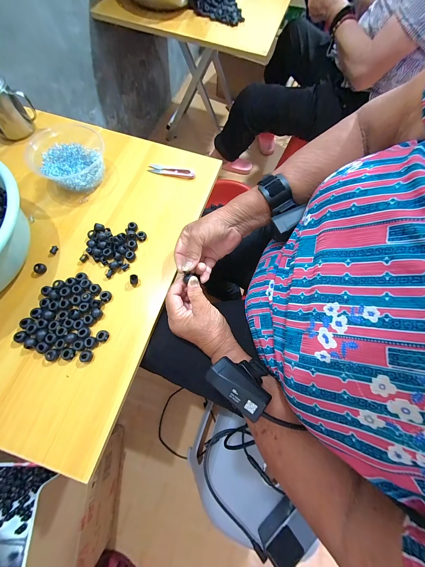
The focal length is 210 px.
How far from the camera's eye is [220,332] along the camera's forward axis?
29.7 cm

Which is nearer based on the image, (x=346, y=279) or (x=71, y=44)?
(x=346, y=279)

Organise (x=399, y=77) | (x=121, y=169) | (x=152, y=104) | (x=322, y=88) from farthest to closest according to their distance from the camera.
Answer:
(x=152, y=104)
(x=322, y=88)
(x=399, y=77)
(x=121, y=169)

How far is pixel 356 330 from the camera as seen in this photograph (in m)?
0.159

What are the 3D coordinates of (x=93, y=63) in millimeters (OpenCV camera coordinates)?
(-427, -789, 752)

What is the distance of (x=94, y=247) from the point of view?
14.53 inches

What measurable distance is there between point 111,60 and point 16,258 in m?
0.954

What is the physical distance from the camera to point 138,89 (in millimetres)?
1001

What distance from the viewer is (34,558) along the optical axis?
0.366 meters

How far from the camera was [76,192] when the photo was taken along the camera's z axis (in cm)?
41.8

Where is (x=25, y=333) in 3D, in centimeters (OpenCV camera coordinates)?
(-28.4, 7.6, 31.9)

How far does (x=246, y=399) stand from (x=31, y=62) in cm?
93.2

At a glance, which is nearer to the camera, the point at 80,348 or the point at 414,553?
the point at 414,553

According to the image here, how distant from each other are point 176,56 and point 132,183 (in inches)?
50.68

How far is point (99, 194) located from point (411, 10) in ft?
2.798

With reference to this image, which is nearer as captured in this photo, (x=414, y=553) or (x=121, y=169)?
(x=414, y=553)

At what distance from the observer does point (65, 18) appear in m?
0.614

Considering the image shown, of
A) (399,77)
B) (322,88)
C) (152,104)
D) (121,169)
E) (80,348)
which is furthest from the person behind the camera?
(152,104)

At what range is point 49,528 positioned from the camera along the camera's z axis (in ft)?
1.278

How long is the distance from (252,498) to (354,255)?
1.762 feet

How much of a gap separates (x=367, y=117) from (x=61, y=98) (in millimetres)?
891

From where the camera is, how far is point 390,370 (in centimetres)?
13.8

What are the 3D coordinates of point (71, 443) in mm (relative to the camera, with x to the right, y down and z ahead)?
(-192, 217, 286)
